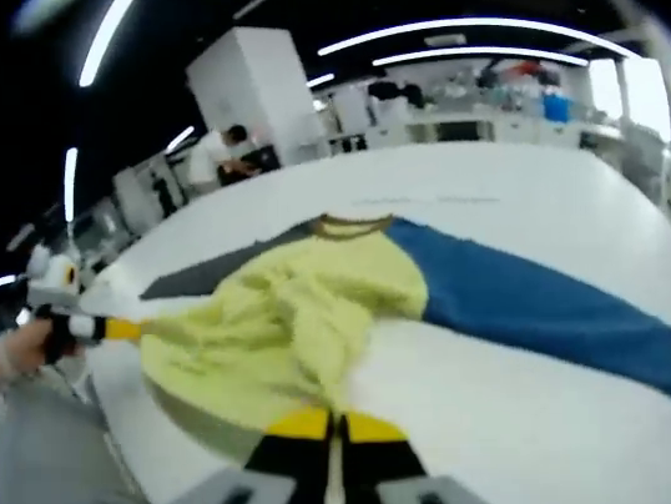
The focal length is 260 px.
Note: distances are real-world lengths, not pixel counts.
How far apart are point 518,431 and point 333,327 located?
165 mm

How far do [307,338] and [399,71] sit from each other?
21.785 ft

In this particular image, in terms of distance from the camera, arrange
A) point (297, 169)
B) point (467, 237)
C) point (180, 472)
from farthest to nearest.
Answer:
point (297, 169)
point (467, 237)
point (180, 472)

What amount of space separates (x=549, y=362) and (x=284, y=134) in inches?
119.74

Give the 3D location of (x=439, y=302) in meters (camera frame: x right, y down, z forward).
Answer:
(0.095, 0.044, 0.222)

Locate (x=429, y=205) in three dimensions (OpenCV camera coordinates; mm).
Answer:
(164, -85, 435)

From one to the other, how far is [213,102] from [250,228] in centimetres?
303.9

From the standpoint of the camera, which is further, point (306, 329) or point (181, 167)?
point (181, 167)

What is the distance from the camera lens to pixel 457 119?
200.3 cm

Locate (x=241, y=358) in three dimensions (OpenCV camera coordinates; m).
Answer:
(-0.079, 0.087, 0.194)

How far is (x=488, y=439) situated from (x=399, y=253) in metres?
0.233

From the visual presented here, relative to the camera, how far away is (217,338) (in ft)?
0.708

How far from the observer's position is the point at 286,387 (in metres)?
0.153

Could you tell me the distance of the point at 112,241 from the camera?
3943mm

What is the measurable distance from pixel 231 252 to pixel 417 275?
0.391 m

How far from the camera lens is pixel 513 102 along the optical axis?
12.675 feet

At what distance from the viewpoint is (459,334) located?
0.644 feet

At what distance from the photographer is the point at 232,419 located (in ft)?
0.489

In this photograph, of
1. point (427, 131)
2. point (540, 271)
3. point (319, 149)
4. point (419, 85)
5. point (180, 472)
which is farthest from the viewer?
point (419, 85)

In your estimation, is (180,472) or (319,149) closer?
(180,472)

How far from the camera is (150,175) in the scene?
4691mm

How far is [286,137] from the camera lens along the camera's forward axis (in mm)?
2745

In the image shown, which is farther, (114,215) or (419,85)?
(419,85)
